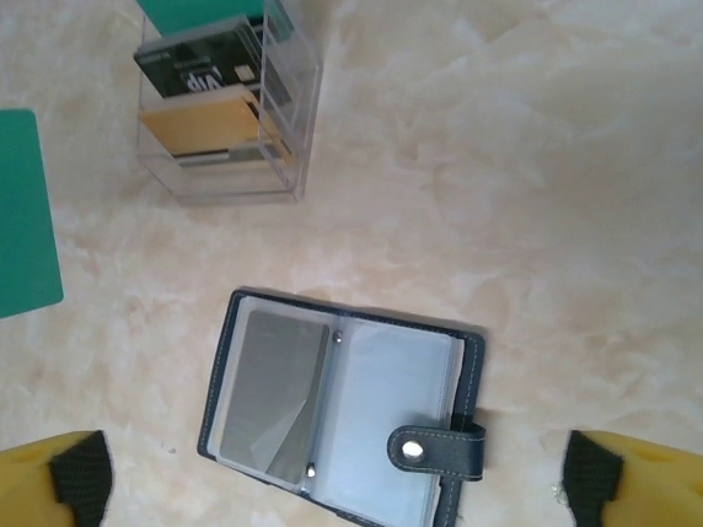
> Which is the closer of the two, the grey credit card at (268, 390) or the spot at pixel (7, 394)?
The grey credit card at (268, 390).
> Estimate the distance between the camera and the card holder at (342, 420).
Approximately 24.8 centimeters.
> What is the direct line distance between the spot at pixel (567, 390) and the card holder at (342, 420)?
Approximately 10.9 centimeters.
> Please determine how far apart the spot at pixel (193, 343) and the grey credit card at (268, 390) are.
Approximately 7.8 centimeters.
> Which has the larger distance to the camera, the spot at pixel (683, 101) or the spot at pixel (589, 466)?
The spot at pixel (683, 101).
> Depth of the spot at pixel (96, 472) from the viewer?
Approximately 8.7 centimeters.
